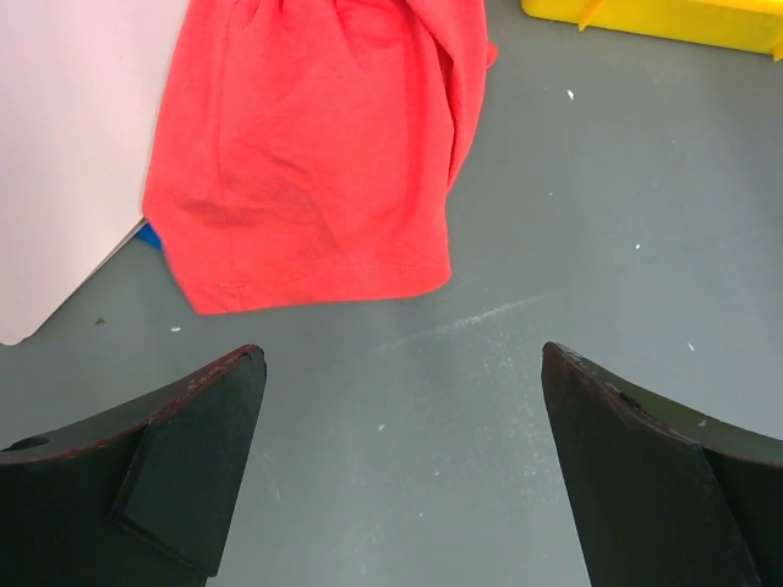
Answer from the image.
Relative to the gripper, the yellow bin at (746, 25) is on the right.
The camera sees the yellow bin at a depth of 30.1 cm.
